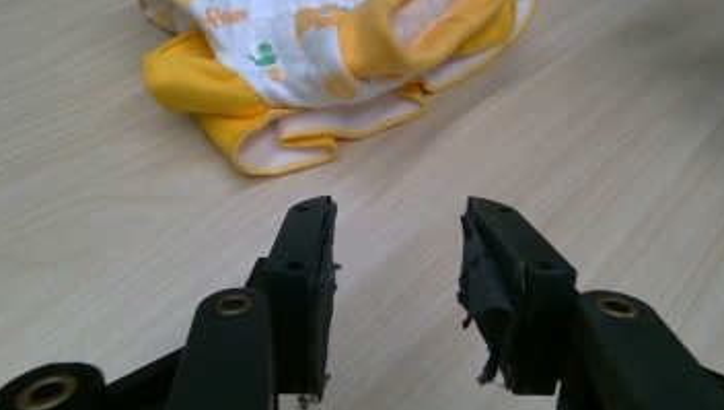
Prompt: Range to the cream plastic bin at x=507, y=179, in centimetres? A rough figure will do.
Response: Not in view

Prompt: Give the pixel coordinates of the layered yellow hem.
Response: x=276, y=141

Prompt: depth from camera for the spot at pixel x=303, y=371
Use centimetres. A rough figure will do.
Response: 8

